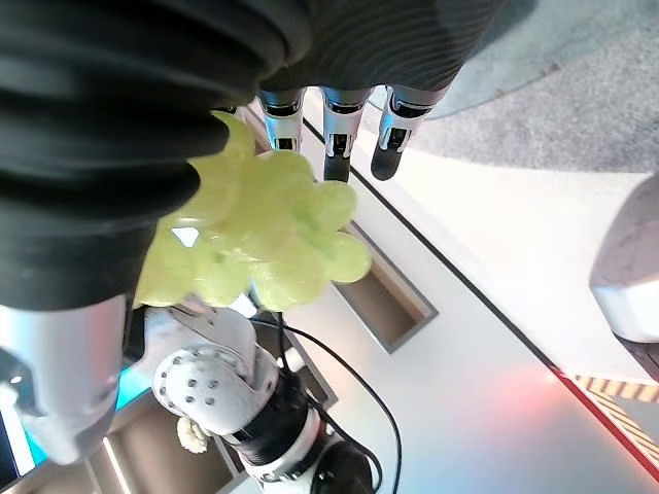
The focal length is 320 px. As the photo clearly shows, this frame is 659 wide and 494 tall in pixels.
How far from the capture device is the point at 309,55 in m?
0.071

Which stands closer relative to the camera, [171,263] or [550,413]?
[171,263]

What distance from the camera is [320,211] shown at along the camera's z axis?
10.5cm

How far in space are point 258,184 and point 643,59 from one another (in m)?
0.889

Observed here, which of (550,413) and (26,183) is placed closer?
(26,183)

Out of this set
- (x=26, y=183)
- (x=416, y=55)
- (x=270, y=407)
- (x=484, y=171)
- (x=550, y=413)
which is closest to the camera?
(x=26, y=183)

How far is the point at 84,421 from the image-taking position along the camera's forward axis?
0.093 meters

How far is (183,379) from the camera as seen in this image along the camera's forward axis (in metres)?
0.199

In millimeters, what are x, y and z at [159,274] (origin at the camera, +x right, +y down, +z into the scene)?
(-49, 3, 101)

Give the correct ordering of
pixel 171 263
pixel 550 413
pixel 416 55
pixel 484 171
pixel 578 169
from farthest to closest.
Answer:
pixel 550 413, pixel 484 171, pixel 578 169, pixel 171 263, pixel 416 55

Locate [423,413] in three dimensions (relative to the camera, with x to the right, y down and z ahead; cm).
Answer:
(42.4, 58.2, 127.6)

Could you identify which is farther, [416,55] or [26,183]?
[416,55]

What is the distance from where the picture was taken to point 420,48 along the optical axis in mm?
73

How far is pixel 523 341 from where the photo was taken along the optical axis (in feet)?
4.627

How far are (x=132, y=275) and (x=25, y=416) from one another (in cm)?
5.3

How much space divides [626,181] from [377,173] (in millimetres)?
907

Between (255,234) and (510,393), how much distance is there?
1576 mm

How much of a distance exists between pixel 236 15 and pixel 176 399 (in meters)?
0.206

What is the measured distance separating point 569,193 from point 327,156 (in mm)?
986

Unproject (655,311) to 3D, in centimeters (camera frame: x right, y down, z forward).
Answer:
(24.0, 3.2, 22.6)

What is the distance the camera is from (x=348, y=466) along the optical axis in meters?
0.269

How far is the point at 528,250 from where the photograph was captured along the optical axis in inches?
43.56

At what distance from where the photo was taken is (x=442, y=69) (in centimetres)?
8.4
